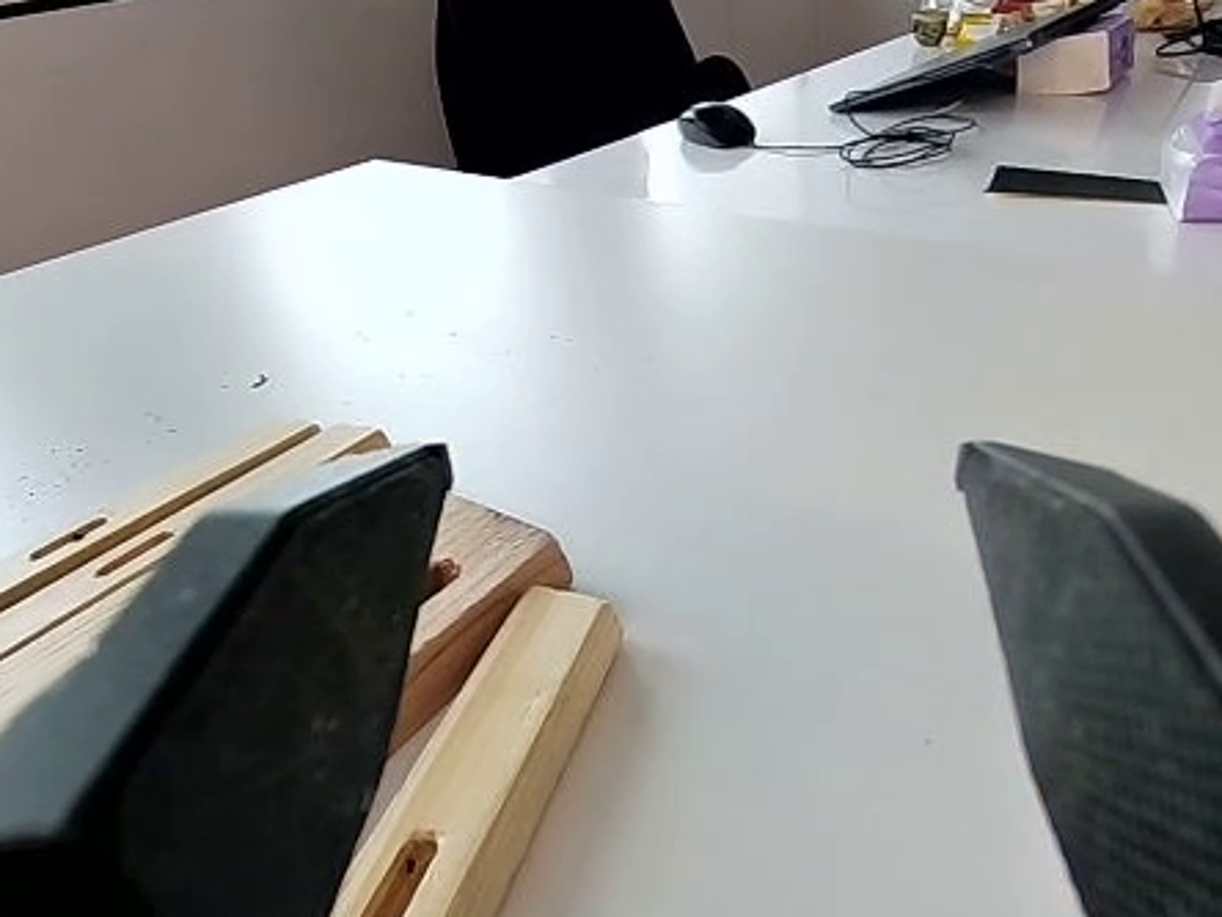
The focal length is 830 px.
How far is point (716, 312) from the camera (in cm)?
53.1
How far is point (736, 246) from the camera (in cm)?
62.9
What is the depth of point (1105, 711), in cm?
7.2
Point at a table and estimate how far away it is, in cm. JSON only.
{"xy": [829, 315], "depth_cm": 50.8}
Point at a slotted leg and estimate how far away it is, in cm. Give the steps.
Location: (463, 802)
Endpoints: (397, 792), (526, 853)
Size in pixels = √((526 − 397)² + (853 − 792)²) = 143 px
Actual size ≈ 3.9 cm
Depth = focal length × actual size ÷ size in pixels = 830 × 3.9 ÷ 143 = 22.6 cm
